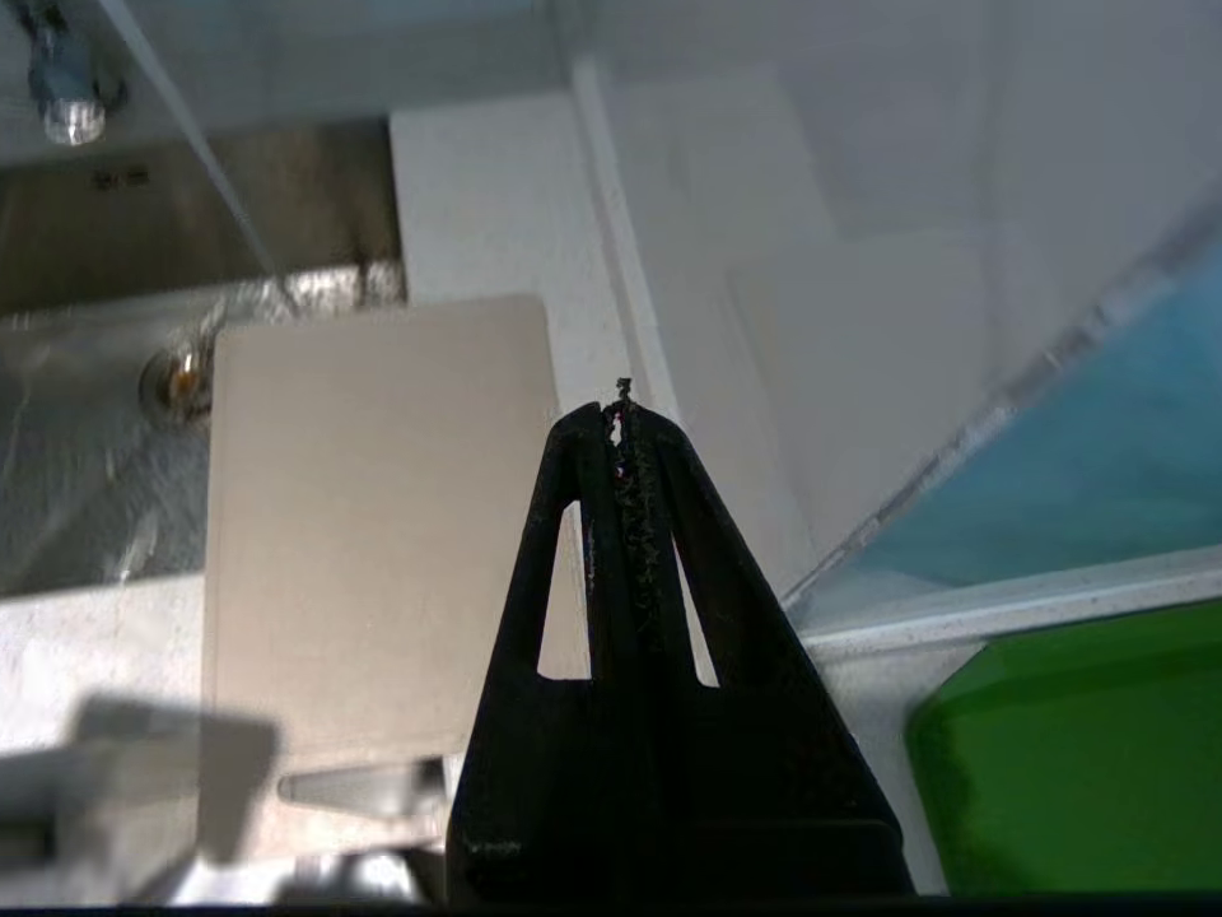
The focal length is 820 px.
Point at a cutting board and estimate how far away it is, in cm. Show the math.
Location: (383, 415)
Edge pixels: (375, 844), (384, 311)
Size in the image = √((384 − 375)² + (844 − 311)²) = 533 px
Physical size ≈ 37.2 cm
Depth = focal length × physical size ÷ size in the image = 820 × 37.2 ÷ 533 = 57.2 cm
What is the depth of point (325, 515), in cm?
56.7
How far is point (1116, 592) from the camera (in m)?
0.500
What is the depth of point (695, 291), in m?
0.498
